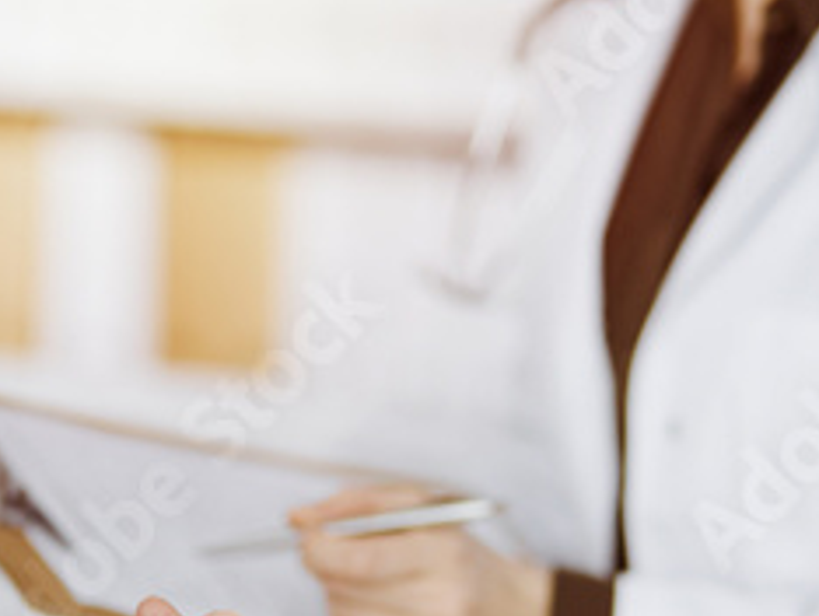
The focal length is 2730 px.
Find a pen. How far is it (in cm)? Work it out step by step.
Position in the image: (376, 523)
Opposite edges: (201, 551), (498, 505)
Size in pixels = √((498 - 201)² + (551 - 505)²) = 301 px
True size ≈ 12.4 cm
Distance = focal length · true size / size in pixels = 2730 · 12.4 / 301 = 112.5 cm
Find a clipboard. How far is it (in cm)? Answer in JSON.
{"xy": [29, 530], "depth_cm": 111.3}
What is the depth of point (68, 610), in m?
1.081
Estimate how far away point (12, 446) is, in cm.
114.4
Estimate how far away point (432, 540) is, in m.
1.136
